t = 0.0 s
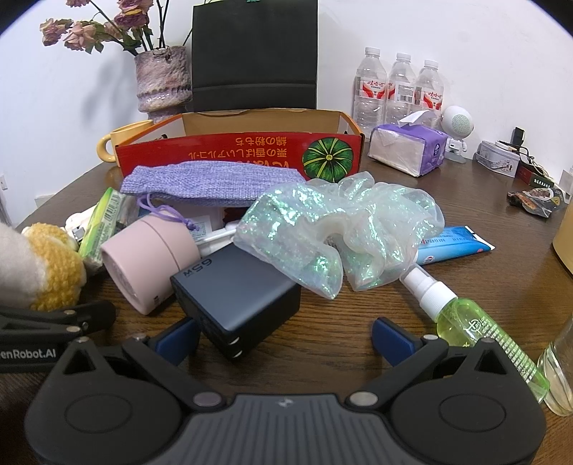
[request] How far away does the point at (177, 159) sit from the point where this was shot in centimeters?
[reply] Approximately 29.7 centimetres.
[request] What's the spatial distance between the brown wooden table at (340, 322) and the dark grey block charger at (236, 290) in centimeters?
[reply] Approximately 6.8 centimetres.
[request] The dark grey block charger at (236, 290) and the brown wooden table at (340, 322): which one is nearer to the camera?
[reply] The dark grey block charger.
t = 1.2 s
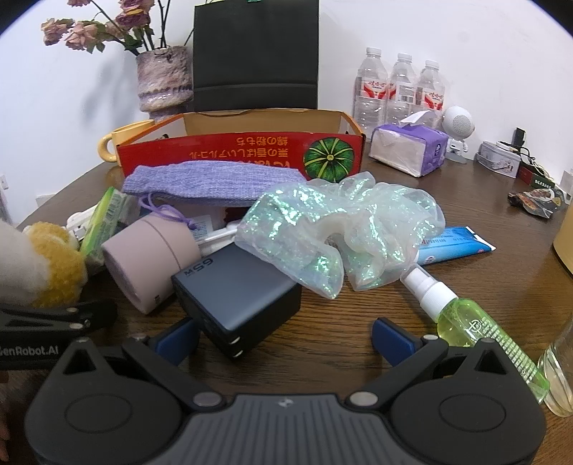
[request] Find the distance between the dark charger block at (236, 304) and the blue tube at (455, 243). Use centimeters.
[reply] Approximately 18.9 centimetres.
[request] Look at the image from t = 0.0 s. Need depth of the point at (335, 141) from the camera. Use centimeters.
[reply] Approximately 27.3 centimetres.
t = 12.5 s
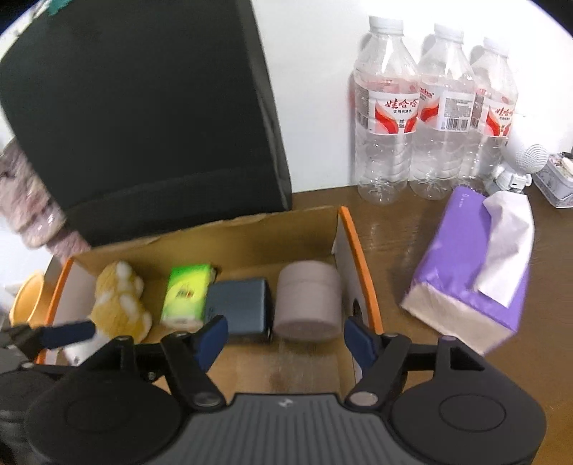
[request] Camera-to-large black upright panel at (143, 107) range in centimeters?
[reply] Approximately 14.5 centimetres.
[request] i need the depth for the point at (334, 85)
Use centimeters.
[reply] Approximately 24.1 centimetres.
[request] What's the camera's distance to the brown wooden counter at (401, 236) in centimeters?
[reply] Approximately 28.3 centimetres.
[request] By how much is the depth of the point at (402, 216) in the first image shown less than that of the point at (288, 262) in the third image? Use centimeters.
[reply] 10.6 centimetres.
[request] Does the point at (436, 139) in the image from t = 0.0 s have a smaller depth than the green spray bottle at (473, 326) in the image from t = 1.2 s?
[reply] No.
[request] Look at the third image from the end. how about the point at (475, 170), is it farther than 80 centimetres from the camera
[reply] No.
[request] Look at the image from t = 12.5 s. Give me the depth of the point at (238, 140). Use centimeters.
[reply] Approximately 17.4 centimetres.
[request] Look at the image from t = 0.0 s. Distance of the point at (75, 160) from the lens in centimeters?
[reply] Approximately 67.1 centimetres.
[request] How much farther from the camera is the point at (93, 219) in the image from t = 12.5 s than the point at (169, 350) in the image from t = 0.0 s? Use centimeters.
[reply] 13.4 centimetres.
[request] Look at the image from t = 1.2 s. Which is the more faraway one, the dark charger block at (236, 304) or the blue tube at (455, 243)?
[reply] The blue tube.
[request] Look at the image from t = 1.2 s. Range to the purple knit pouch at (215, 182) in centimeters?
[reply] Approximately 18.1 centimetres.
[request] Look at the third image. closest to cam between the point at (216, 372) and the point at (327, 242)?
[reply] The point at (216, 372).
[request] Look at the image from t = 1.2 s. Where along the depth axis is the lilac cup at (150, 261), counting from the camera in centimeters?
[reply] Approximately 13.8 centimetres.
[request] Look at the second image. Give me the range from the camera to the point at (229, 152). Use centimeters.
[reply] Approximately 29.0 centimetres.
